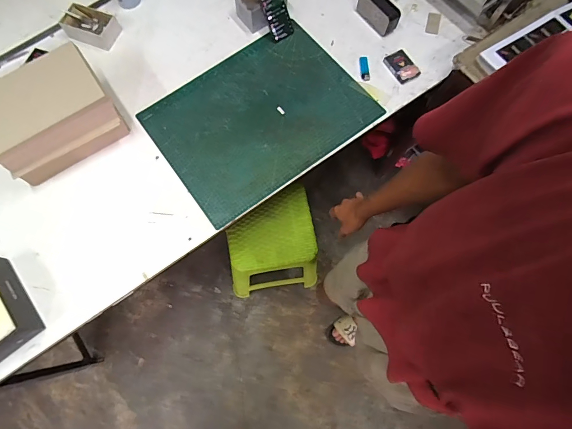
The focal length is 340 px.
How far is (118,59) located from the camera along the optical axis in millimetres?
1090

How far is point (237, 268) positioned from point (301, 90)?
596mm

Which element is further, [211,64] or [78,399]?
[78,399]

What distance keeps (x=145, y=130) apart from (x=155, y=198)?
23.4 centimetres

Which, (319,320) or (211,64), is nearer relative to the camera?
(211,64)

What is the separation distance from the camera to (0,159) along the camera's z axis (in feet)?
2.613

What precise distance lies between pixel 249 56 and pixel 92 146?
22.75 inches

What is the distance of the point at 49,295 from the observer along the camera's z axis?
835 mm

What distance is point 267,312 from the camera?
1533 millimetres

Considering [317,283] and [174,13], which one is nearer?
[174,13]

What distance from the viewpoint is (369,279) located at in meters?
0.658

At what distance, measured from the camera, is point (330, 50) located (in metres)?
1.119

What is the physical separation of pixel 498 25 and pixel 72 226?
1.407 meters

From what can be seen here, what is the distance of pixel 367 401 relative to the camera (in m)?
1.470

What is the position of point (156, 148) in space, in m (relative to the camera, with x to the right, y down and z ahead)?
(-0.392, -0.198, 0.981)

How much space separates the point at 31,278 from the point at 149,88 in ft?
2.216

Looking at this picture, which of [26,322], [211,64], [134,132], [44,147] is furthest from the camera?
[211,64]

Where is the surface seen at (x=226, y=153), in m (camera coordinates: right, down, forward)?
(-0.178, -0.179, 0.976)

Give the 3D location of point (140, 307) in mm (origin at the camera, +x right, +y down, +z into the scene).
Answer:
(-669, 424, 1483)

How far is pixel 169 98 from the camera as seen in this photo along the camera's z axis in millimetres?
1028

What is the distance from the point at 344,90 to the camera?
106.0 cm

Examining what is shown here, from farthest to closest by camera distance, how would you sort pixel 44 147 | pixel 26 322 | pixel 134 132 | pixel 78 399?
pixel 78 399
pixel 134 132
pixel 44 147
pixel 26 322

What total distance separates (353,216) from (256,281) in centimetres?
73.0
